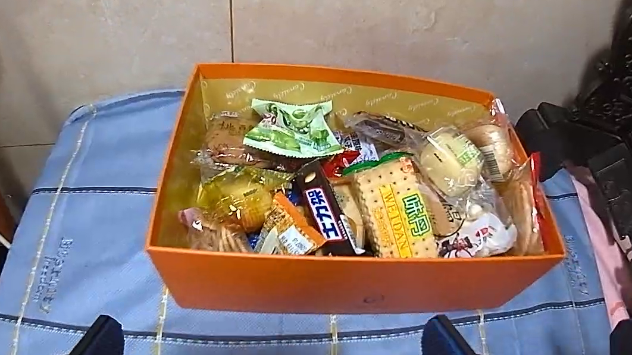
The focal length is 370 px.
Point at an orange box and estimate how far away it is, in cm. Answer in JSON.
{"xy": [353, 287], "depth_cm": 26.5}
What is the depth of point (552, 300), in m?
0.32
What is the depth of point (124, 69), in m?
0.43
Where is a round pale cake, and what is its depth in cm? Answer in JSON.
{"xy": [448, 159], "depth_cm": 29.2}
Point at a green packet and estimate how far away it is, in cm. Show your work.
Position in the image: (290, 126)
Edges: (252, 128), (331, 130)
Apparent size = sqrt((331 - 252)^2 + (130 - 128)^2) = 79 px
True size ≈ 7.4 cm
Depth = focal length * true size / apparent size = 370 * 7.4 / 79 = 34.7 cm
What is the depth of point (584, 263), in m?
0.35
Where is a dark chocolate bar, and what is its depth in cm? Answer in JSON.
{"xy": [327, 216], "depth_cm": 27.6}
